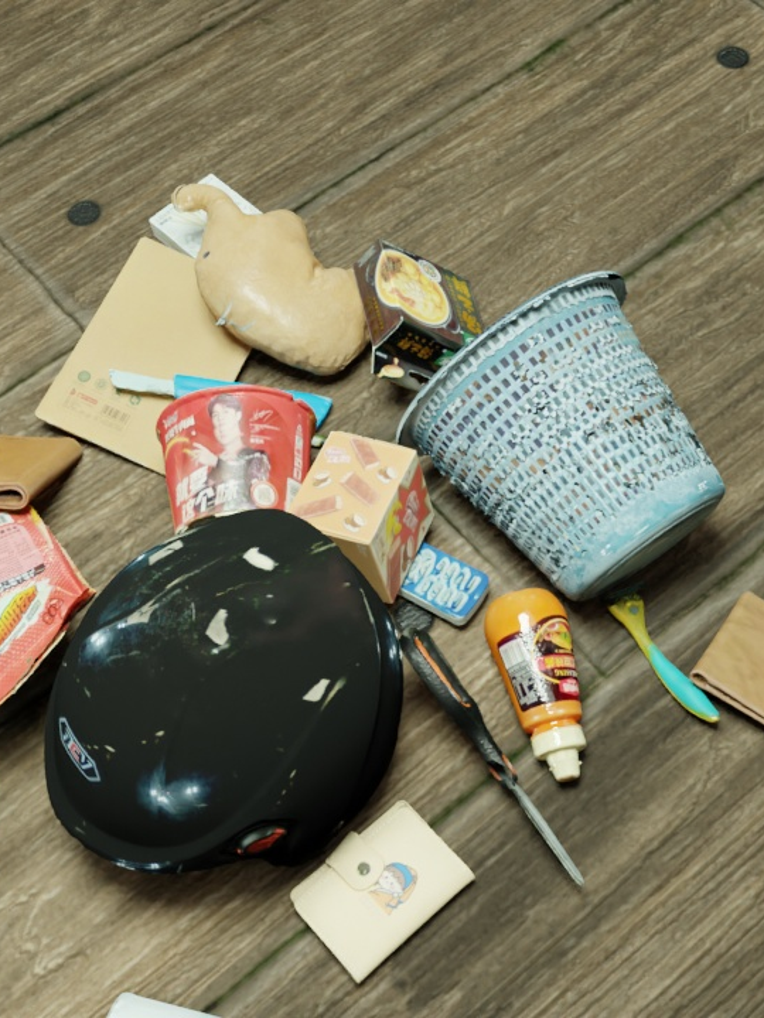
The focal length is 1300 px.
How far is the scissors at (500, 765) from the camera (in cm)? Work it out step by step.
Opposite edges: (412, 606), (573, 882)
Actual size across the line of sight ~ 24.4 cm
Size in the image = sqrt((573 - 412)**2 + (882 - 606)**2) = 320 px
Distance = focal length * actual size / size in the image = 1300 * 24.4 / 320 = 99.1 cm
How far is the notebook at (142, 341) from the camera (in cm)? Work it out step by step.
Opposite edges: (193, 259), (83, 440)
Actual size across the line of sight ~ 19.5 cm
Size in the image = sqrt((193 - 83)**2 + (440 - 259)**2) = 212 px
Distance = focal length * actual size / size in the image = 1300 * 19.5 / 212 = 119.6 cm
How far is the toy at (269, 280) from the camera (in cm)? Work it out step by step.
Opposite edges: (176, 189), (352, 362)
Actual size across the line of sight ~ 22.4 cm
Size in the image = sqrt((352 - 176)**2 + (362 - 189)**2) = 247 px
Distance = focal length * actual size / size in the image = 1300 * 22.4 / 247 = 117.9 cm
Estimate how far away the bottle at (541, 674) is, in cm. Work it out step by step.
Opposite edges: (517, 590), (561, 784)
Actual size across the line of sight ~ 15.4 cm
Size in the image = sqrt((561 - 517)**2 + (784 - 590)**2) = 199 px
Distance = focal length * actual size / size in the image = 1300 * 15.4 / 199 = 100.6 cm
